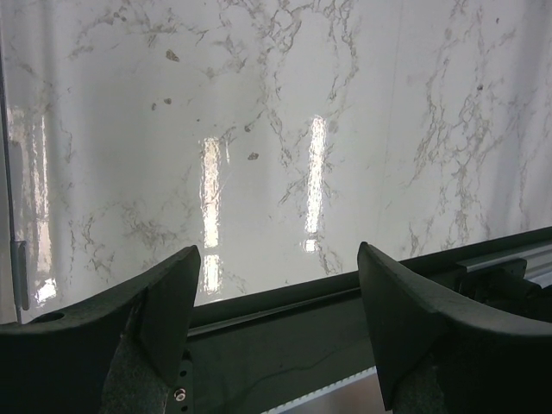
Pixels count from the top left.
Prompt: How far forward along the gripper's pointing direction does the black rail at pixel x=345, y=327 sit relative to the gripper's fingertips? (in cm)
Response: 7.3

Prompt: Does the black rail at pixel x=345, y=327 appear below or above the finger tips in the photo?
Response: below

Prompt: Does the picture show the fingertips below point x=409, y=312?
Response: no

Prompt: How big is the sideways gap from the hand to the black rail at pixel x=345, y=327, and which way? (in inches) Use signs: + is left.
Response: -3.2

